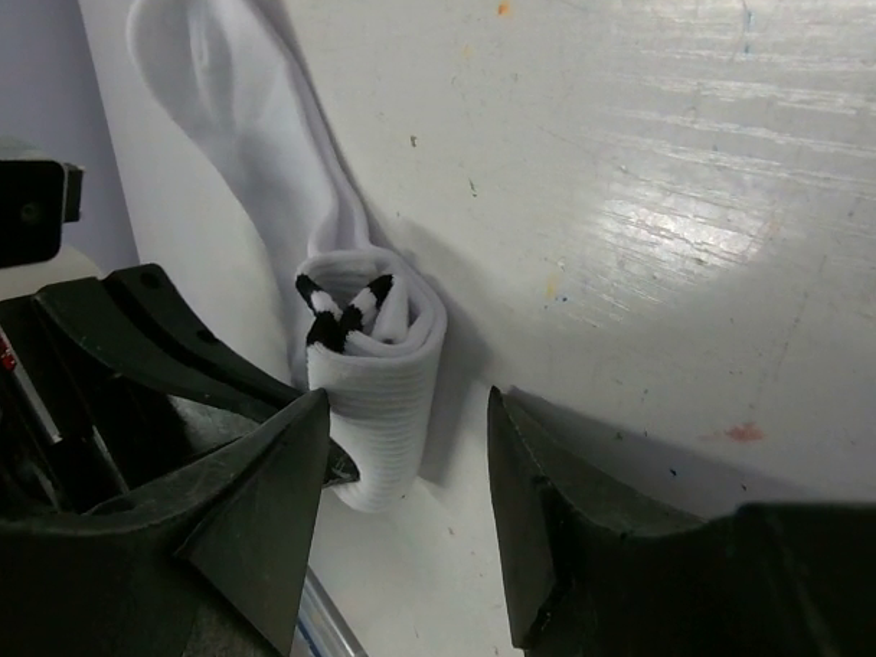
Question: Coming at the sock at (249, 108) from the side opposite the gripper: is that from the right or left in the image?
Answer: Left

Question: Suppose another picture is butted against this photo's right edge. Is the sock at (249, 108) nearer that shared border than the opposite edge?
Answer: No

